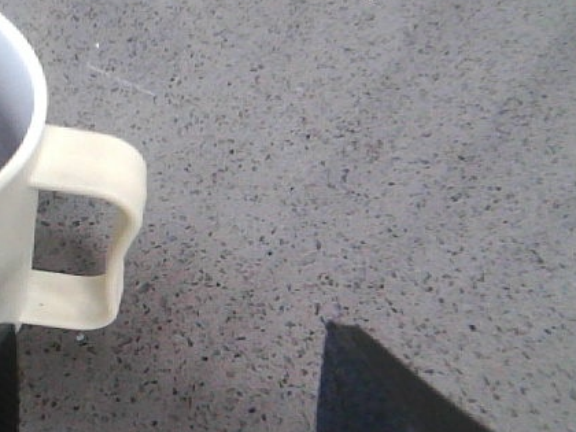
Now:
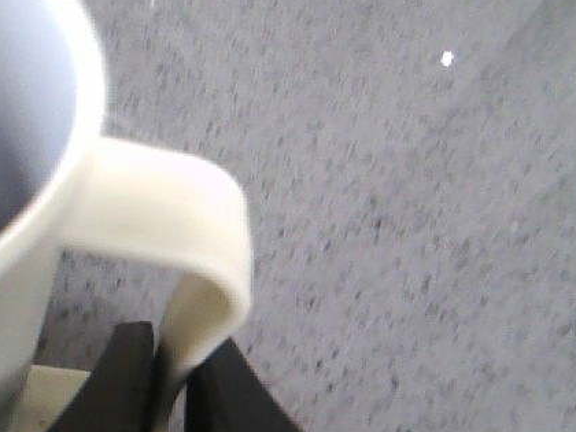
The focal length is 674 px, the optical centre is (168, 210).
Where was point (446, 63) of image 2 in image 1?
[369, 0]
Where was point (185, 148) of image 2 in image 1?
[154, 98]
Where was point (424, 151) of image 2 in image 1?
[347, 76]
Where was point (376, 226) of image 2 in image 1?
[306, 138]
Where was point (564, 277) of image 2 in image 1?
[460, 159]
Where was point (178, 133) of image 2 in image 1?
[149, 87]
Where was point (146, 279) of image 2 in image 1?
hidden
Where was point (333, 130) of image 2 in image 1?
[272, 69]
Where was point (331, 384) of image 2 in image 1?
[270, 251]
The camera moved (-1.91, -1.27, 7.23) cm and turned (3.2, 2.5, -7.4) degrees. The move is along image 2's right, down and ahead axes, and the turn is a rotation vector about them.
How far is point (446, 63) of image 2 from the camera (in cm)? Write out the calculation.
Same point in image 1: (369, 0)
Lens distortion: small
Without the rotation = (369, 0) rotated by (-3.2, -2.5, 7.4) degrees = (357, 68)
Parallax in x = 357 - 446 = -89 px
Pixels from centre = 357 - 168 = 189 px
Depth = (focal length * move right - pixels from centre * move ahead) / parallax = (674 * (-1.91) - 189 * 7.23) / (-89) = (-1287.34 - 1366.47) / (-89) = -2653.81 / (-89) = 29.8 cm
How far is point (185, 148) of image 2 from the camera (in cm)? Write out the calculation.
Same point in image 1: (154, 98)
Lens distortion: small
Without the rotation = (154, 98) rotated by (-3.2, -2.5, 7.4) degrees = (137, 133)
Parallax in x = 137 - 185 = -48 px
Pixels from centre = 137 - 168 = -31 px
Depth = (focal length * move right - pixels from centre * move ahead) / parallax = (674 * (-1.91) - (-31) * 7.23) / (-48) = (-1287.34 - (-224.13)) / (-48) = -1063.21 / (-48) = 22.2 cm
